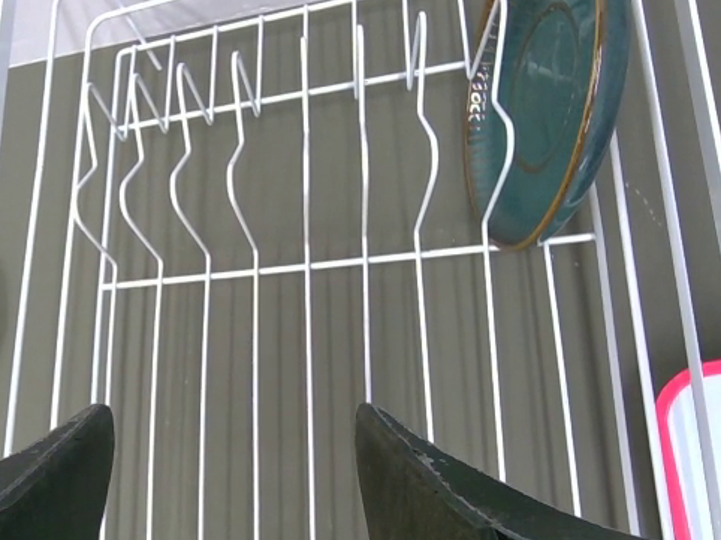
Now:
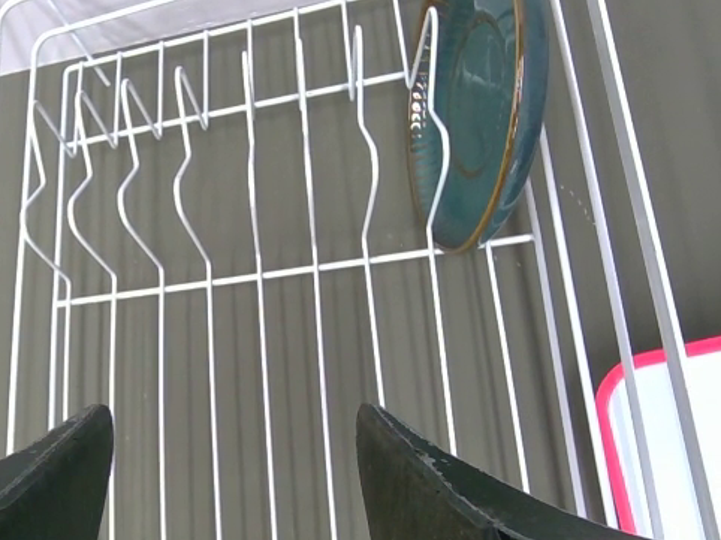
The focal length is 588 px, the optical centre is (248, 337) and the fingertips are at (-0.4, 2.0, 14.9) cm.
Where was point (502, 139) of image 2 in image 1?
[571, 134]
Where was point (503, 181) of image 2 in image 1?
[571, 177]
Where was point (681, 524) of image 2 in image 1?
out of view
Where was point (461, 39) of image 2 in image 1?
[529, 28]
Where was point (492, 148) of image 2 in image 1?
[558, 143]
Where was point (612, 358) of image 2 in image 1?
[677, 364]
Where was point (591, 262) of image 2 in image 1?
[657, 265]
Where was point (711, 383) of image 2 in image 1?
out of view
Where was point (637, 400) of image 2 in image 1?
[704, 408]
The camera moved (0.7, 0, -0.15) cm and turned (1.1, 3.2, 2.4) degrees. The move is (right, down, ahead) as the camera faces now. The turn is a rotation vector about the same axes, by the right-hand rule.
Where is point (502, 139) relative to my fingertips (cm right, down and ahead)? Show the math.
In image 1: (571, 134)
Lens distortion: small, but there's too little parallax to triangulate reliably
Depth by eye ≈ 23.0 cm
Right of the camera = (x − centre x) × depth ÷ focal length = (502 − 248) × 23.0 ÷ 588 = 9.9 cm
Down from the camera = (y − centre y) × depth ÷ focal length = (139 − 337) × 23.0 ÷ 588 = -7.7 cm
From the fingertips = (right, down, depth) − fingertips = (9.9, -7.7, 23.0) − (-0.4, 2.0, 14.9) = (10.3, -9.7, 8.1) cm
Would closing now pinch that exact spot? no
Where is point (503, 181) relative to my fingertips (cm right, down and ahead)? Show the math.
In image 1: (571, 177)
Lens distortion: small, but there's too little parallax to triangulate reliably
Depth by eye ≈ 22.8 cm
Right of the camera = (x − centre x) × depth ÷ focal length = (503 − 248) × 22.8 ÷ 588 = 9.9 cm
Down from the camera = (y − centre y) × depth ÷ focal length = (181 − 337) × 22.8 ÷ 588 = -6.0 cm
From the fingertips = (right, down, depth) − fingertips = (9.9, -6.0, 22.8) − (-0.4, 2.0, 14.9) = (10.3, -8.0, 7.9) cm
Would closing now pinch that exact spot? no
